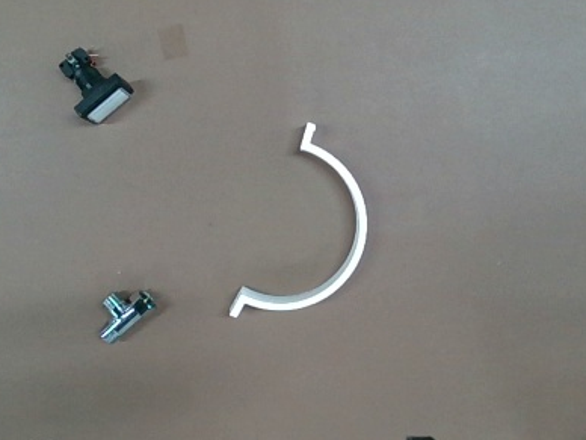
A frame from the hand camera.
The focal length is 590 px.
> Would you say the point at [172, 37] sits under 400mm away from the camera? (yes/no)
no
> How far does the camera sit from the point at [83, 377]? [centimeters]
56.6cm
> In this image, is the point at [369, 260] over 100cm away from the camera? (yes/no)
no
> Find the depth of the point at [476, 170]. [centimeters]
56.4cm
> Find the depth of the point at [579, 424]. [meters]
0.588m
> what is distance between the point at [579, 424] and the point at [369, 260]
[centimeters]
27.0cm
